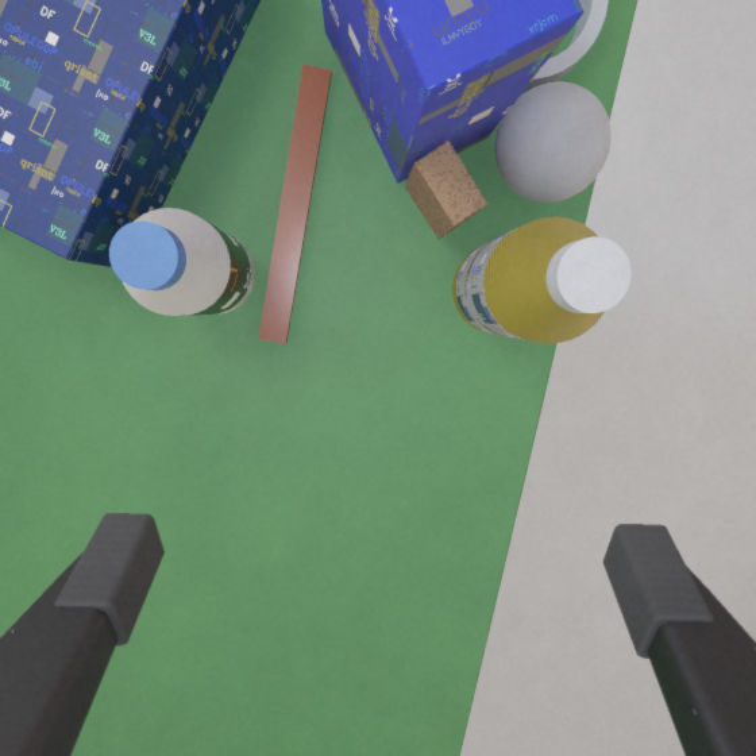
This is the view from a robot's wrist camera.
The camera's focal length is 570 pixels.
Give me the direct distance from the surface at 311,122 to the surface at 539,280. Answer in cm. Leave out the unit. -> 19.9
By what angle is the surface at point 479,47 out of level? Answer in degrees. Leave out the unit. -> 0
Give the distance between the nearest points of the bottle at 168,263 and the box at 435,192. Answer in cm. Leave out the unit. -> 11.1
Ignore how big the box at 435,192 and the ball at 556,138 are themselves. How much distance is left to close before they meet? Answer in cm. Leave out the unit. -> 2.6
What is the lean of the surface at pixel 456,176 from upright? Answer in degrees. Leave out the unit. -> 90
